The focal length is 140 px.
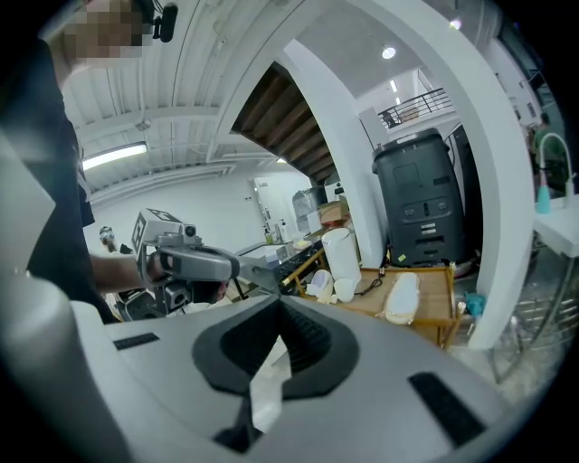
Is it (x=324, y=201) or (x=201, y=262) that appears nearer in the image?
(x=201, y=262)

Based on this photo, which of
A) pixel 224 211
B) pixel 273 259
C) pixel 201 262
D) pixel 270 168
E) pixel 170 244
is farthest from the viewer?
pixel 270 168

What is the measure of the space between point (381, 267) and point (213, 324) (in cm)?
135.9

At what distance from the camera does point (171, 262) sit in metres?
0.144

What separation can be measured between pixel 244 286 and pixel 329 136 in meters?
2.366

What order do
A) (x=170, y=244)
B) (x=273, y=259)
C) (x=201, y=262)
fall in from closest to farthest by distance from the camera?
(x=201, y=262)
(x=170, y=244)
(x=273, y=259)

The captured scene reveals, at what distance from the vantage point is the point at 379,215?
1.170 metres

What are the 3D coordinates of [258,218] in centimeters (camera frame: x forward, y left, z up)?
(354.0, 64.3, 33.2)

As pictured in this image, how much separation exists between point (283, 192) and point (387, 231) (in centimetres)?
321.7

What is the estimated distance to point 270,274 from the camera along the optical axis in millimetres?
659

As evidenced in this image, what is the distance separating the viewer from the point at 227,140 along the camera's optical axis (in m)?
2.061

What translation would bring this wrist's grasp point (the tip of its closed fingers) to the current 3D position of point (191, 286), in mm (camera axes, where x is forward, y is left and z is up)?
(76, 136, -33)

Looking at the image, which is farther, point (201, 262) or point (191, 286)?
point (191, 286)

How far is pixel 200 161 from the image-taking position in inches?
106.22

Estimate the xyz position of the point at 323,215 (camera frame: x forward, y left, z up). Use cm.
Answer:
(168.2, -51.3, 19.5)

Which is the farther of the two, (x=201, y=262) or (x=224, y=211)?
(x=224, y=211)

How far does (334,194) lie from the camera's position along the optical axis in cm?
171.2

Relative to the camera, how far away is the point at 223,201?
3.111 meters

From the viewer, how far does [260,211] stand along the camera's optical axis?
3.600 metres

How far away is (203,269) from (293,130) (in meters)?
2.574

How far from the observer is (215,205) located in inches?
117.51

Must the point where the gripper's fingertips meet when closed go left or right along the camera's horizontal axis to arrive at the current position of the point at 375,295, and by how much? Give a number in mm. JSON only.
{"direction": "right", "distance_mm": 391}

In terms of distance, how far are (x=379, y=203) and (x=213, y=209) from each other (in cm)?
312.6

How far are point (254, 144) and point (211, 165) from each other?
41.82 inches

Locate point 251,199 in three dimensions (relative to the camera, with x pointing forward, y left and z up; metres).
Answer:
(3.498, 0.835, 0.833)

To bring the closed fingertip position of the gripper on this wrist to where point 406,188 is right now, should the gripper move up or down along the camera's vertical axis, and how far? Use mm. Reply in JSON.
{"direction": "up", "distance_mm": 336}

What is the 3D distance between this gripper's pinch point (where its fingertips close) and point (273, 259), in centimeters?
66.1
